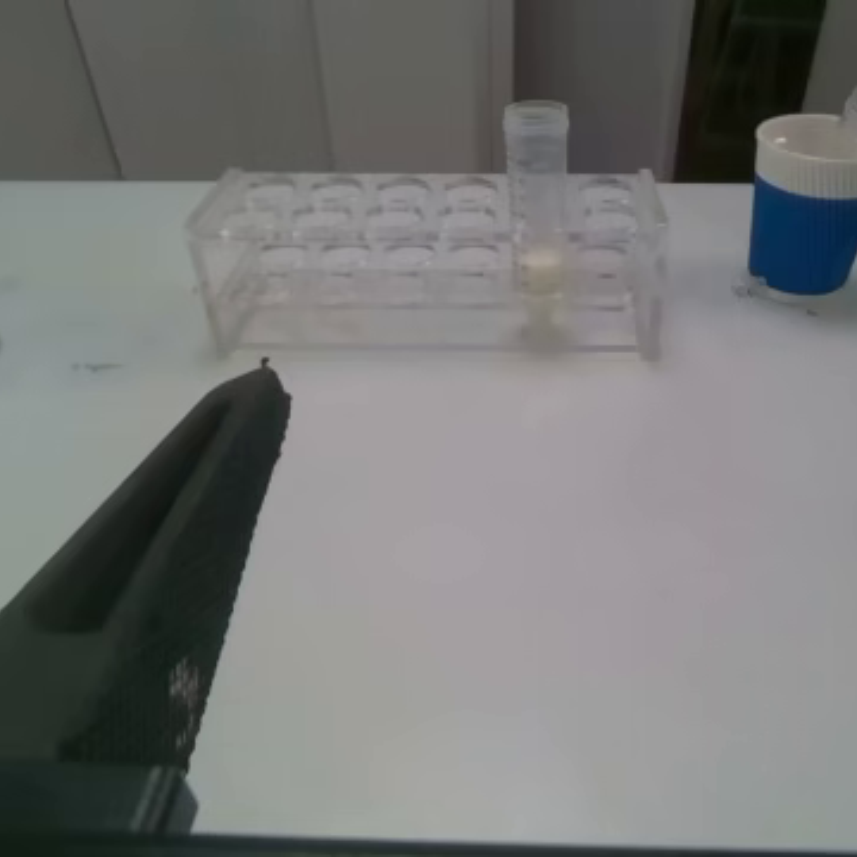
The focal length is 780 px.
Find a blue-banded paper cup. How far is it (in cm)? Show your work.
Location: (820, 186)
Opposite edges: (776, 296), (838, 118)
Apparent size = sqrt((838 - 776)^2 + (296 - 118)^2) = 188 px
Actual size ≈ 10.5 cm
Depth = focal length * actual size / apparent size = 780 * 10.5 / 188 = 43.6 cm
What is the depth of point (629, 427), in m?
0.37
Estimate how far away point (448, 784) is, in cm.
23.7
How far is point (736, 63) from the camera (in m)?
2.62
